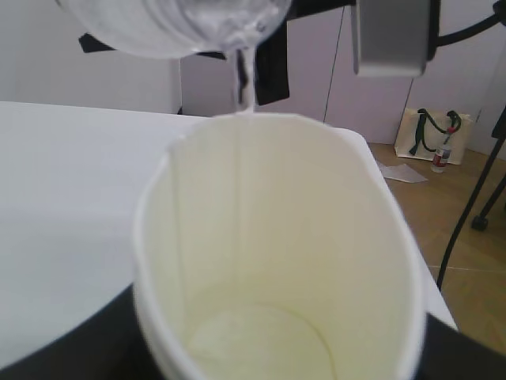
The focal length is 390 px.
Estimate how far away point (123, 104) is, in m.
1.247
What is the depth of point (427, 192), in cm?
173.0
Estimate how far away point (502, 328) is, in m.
1.081
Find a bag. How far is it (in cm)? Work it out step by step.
Location: (421, 134)
Opposite edges: (430, 160), (436, 113)
Apparent size = sqrt((436 - 430)^2 + (160 - 113)^2) = 47 px
True size: about 24.4 cm
Distance from the camera = focal length * true size / apparent size = 390 * 24.4 / 47 = 202.5 cm
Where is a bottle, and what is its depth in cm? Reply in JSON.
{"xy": [441, 156], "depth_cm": 195.9}
